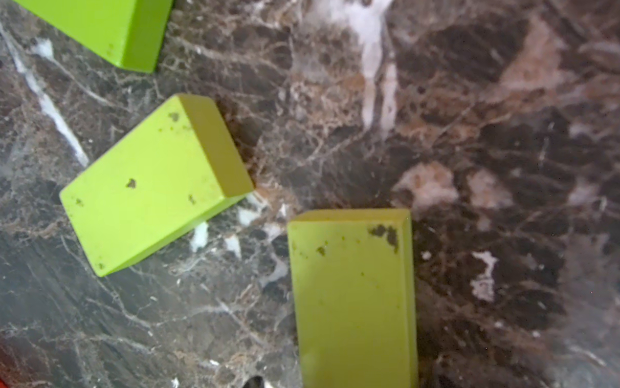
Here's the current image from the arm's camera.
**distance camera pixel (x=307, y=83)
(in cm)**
Pixel (x=307, y=83) sits about 9.7 cm away.

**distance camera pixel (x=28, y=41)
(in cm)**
Pixel (x=28, y=41) sits about 14.0 cm away.

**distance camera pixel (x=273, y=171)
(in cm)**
Pixel (x=273, y=171) sits about 10.5 cm away.

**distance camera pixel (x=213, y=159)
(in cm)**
Pixel (x=213, y=159) sits about 9.8 cm away.

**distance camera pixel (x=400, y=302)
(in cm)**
Pixel (x=400, y=302) sits about 7.9 cm away.

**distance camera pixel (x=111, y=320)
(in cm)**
Pixel (x=111, y=320) sits about 14.7 cm away.

